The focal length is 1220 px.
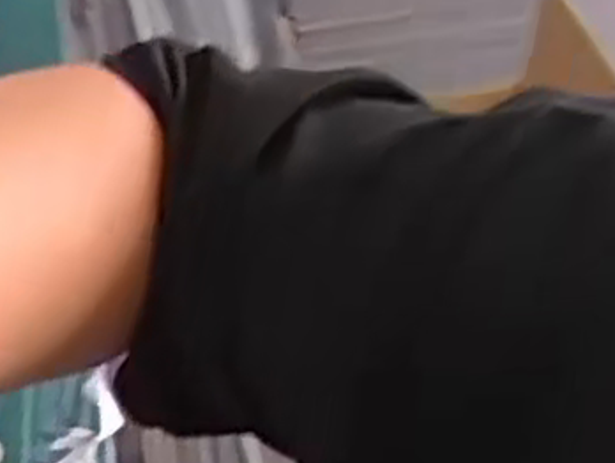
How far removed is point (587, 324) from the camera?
0.29 meters

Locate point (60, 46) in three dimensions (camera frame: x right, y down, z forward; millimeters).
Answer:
(-302, -225, 1521)

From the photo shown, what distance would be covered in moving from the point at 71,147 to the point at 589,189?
0.15 m

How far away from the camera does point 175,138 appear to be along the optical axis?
0.35 metres

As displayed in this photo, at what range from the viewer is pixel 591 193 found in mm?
295

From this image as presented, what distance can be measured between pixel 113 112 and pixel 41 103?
0.02m

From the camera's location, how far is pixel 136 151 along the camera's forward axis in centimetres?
35.8

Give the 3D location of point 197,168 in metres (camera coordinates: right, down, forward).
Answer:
(-0.031, -0.018, 0.348)

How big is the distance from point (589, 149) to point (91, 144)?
0.14 meters

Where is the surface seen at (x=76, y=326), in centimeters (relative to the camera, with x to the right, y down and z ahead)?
(-6.6, 2.7, 35.0)

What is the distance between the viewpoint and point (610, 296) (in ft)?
0.94

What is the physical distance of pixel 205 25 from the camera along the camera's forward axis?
160.5cm

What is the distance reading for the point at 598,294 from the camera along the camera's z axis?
289mm

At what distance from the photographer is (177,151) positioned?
0.35 metres

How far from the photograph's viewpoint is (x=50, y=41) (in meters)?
1.51

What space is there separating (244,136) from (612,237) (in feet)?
0.37
